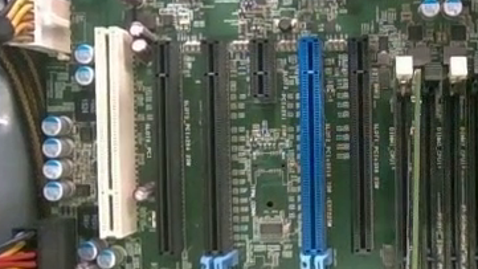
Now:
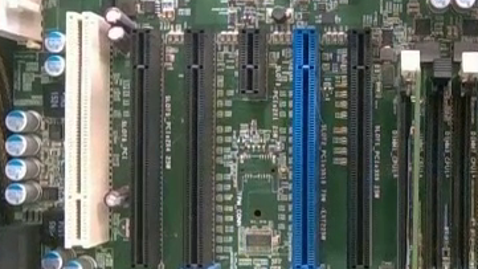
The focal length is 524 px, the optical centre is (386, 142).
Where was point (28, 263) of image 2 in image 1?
[67, 252]
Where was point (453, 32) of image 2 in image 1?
[442, 37]
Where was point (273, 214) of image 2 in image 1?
[284, 204]
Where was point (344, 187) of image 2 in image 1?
[348, 179]
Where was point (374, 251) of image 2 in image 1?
[375, 236]
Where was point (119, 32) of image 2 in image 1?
[142, 44]
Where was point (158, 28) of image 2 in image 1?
[175, 39]
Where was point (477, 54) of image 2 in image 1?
[464, 59]
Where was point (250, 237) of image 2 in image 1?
[264, 226]
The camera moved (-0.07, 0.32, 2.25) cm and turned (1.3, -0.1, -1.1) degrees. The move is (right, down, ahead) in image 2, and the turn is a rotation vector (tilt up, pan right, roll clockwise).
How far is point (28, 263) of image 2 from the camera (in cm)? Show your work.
In image 1: (67, 252)
Lens distortion: too large to triangulate
Estimated depth ≈ 19.1 cm
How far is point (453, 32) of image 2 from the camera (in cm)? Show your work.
In image 1: (442, 37)
Lens distortion: small
Corrected for the turn = (442, 37) rotated by (-1.3, 0.1, 1.1) degrees = (445, 50)
Parallax in y = 50 - 32 = 18 px
Pixels from centre = 50 - 142 = -92 px
Depth = (focal length · move down - pixels from centre · move ahead) / parallax = (524 · 0.32 - (-92) · 2.25) / 18 = (167.68 - (-207)) / 18 = 374.68 / 18 = 20.8 cm
